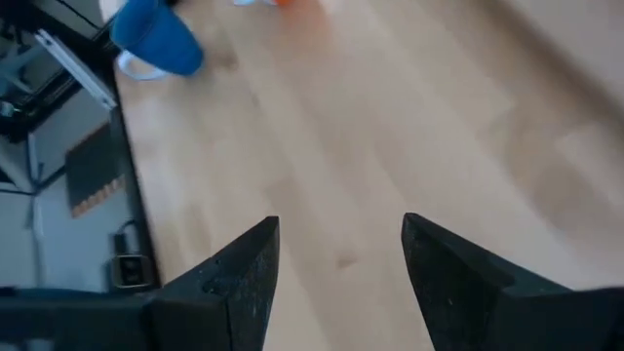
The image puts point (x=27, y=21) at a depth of 48.3cm.
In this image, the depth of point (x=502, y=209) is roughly 28.9cm.
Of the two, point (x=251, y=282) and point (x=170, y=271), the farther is point (x=170, y=271).
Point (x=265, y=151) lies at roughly 41.0cm from the camera.
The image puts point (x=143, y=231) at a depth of 46.0cm.
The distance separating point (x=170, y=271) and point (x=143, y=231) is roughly 7.9cm.
